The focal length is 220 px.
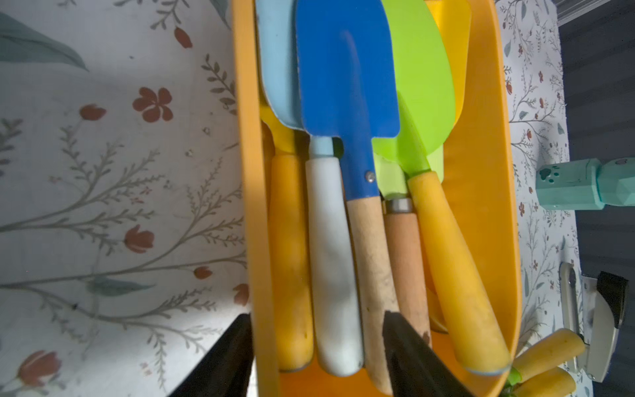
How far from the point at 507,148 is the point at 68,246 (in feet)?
0.737

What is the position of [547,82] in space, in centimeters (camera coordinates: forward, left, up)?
(35.3, -36.9, 17.3)

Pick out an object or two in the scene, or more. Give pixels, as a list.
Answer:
- box wall (255, 206)

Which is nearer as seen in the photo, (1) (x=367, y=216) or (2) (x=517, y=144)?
(1) (x=367, y=216)

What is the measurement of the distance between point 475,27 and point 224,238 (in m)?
0.192

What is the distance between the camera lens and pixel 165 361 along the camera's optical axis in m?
0.104

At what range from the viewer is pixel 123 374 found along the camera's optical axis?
0.096 meters

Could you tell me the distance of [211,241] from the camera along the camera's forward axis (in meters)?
0.115

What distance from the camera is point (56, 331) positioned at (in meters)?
0.088

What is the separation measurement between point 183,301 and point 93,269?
0.038 meters

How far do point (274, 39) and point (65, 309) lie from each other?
0.138 metres

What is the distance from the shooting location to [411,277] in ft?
0.403

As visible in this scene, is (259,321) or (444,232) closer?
(259,321)

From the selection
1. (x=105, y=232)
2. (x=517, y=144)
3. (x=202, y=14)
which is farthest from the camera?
(x=517, y=144)

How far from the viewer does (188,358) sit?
108mm

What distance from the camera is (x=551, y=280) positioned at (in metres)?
0.322

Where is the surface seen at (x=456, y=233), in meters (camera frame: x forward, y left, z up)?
(0.124, -0.079, -0.018)

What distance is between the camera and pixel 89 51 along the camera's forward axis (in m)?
0.096
